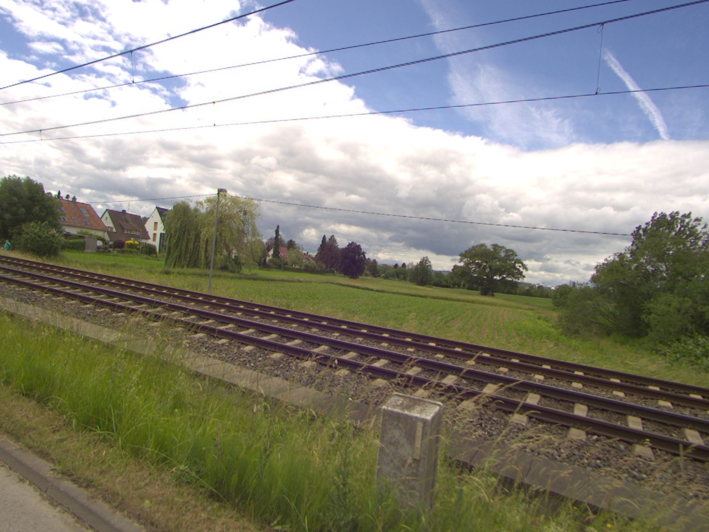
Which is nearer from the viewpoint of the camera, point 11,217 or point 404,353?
point 404,353

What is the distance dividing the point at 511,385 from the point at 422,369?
1473mm

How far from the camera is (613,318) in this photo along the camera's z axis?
120 feet

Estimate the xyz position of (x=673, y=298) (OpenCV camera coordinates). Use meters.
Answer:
(18.17, 1.80, 26.11)

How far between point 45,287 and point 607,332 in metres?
40.8

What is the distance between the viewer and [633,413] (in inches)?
257

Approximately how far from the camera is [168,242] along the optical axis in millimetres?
66734

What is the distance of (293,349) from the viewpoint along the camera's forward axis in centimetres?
761

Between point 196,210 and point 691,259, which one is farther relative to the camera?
point 196,210

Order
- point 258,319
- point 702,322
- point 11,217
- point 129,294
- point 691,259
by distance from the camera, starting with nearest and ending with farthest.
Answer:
point 258,319
point 129,294
point 702,322
point 691,259
point 11,217

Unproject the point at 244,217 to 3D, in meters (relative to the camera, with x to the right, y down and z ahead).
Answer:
(-18.08, -7.69, 70.95)

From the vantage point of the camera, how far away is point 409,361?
819 cm

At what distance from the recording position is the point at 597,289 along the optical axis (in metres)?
33.9

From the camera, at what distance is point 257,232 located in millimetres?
72311

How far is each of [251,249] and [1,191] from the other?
36.6 meters

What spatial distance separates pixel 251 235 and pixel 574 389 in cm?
6634

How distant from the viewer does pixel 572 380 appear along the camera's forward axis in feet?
28.0

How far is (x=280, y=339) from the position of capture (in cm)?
936

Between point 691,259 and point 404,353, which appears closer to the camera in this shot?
point 404,353

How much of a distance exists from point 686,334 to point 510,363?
25128mm

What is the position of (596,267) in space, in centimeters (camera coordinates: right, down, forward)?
(1966, 18, 3690)

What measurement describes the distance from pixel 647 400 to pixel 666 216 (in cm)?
2993

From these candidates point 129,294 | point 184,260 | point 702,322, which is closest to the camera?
point 129,294
